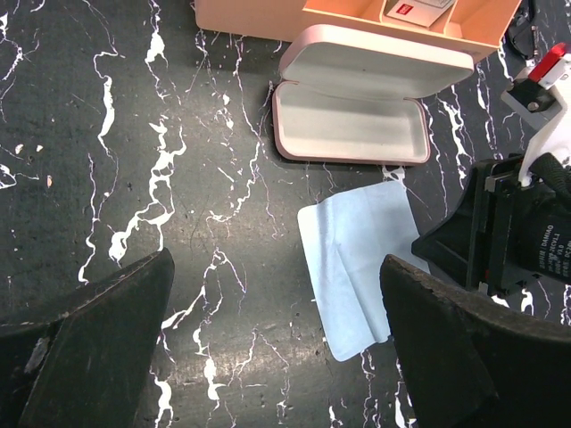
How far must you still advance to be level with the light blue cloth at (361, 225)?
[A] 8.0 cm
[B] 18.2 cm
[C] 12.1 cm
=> C
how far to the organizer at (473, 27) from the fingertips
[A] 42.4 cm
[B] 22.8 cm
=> A
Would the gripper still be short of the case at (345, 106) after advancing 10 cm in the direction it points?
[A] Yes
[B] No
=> A
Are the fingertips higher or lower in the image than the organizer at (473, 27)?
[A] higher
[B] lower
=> B
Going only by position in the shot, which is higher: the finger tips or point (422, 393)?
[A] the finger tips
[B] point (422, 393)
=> A
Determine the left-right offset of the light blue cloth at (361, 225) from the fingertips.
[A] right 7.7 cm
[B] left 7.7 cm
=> A
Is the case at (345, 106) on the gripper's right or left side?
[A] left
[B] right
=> B
